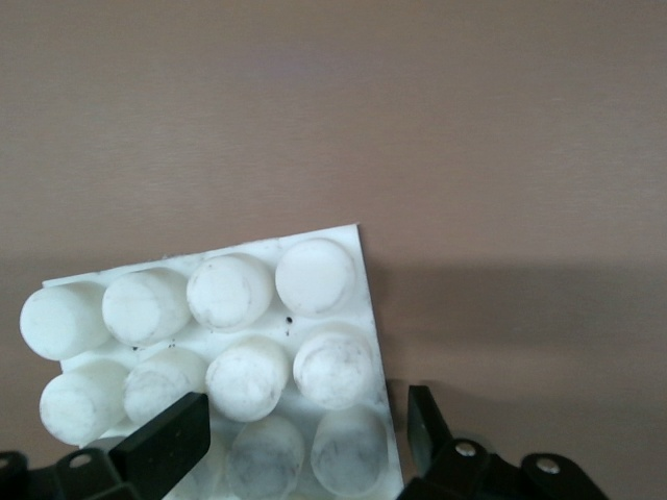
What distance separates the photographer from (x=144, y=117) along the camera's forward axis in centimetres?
15.7

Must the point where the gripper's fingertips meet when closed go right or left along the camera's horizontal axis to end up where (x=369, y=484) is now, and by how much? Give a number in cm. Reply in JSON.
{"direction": "right", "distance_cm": 2.2}

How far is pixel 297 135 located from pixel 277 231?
3.7cm

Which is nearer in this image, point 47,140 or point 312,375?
point 312,375

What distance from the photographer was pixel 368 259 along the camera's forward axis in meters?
0.153

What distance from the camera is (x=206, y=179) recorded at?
6.14 inches

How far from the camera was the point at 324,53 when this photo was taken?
0.490 feet

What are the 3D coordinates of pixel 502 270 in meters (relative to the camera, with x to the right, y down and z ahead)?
(0.062, 0.007, 0.148)

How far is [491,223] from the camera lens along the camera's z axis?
14.8cm

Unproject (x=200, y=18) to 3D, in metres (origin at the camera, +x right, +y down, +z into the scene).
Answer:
(-0.052, -0.089, 0.153)

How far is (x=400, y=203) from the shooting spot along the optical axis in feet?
0.493

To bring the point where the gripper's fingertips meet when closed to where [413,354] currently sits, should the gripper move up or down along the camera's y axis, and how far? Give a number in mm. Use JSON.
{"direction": "up", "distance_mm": 21}

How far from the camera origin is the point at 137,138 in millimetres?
157

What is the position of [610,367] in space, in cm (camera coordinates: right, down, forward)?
(10.1, 4.3, 14.7)

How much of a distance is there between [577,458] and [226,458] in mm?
132

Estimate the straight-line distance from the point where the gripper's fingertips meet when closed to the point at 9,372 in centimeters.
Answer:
12.7

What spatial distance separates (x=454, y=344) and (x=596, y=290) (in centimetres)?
5.5

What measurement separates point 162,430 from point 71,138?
120mm

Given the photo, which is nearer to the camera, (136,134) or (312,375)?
(312,375)

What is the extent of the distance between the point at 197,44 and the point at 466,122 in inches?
4.17

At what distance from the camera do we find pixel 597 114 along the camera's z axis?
143 mm

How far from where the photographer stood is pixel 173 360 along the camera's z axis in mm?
147

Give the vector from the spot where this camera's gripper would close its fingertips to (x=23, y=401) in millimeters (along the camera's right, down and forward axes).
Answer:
(-121, 3, 4)

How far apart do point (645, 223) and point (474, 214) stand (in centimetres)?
6.1
